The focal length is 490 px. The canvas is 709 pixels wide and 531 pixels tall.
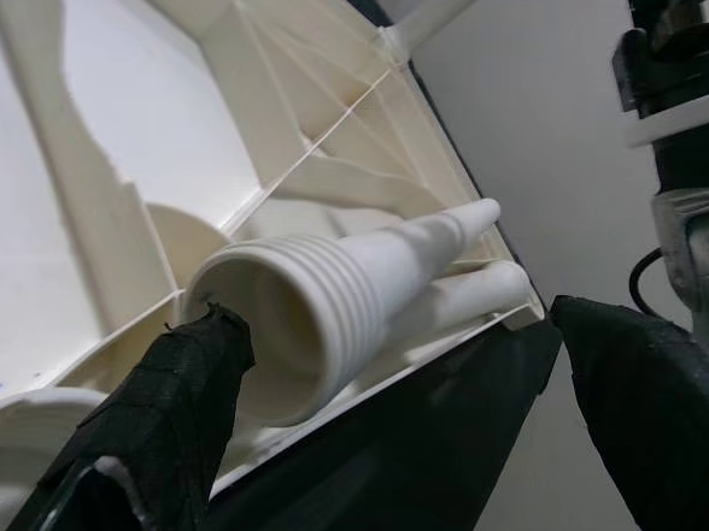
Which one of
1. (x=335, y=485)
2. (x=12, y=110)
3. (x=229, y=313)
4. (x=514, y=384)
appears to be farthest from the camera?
(x=514, y=384)

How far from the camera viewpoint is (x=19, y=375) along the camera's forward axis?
11.6 cm

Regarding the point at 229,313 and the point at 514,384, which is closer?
the point at 229,313

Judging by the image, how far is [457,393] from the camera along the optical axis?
0.306 metres

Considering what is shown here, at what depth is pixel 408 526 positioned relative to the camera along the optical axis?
0.694 ft

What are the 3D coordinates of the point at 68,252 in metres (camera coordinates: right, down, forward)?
(-0.079, -0.004, 0.140)

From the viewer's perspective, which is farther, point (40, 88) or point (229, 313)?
point (40, 88)

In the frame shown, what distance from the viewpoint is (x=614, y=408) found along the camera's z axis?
7.8 centimetres

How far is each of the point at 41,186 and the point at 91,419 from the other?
0.340 feet

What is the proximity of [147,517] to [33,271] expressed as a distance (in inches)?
3.69

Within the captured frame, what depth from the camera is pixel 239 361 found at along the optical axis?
0.094 m

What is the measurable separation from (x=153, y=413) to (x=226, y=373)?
0.069 ft

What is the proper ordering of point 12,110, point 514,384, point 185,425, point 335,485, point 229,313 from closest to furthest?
point 185,425 → point 229,313 → point 12,110 → point 335,485 → point 514,384

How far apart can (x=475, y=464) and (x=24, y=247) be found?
249 millimetres

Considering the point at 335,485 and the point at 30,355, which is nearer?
the point at 30,355

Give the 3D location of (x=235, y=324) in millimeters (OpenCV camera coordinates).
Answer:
(-22, 11, 93)

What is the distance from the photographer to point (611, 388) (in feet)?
0.262

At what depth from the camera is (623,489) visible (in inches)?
2.93

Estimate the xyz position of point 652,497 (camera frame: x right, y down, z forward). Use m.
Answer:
(0.042, 0.033, 0.068)

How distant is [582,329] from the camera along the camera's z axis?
0.091 meters

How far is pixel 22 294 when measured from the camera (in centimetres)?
12.6

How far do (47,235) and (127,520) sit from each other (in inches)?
4.06
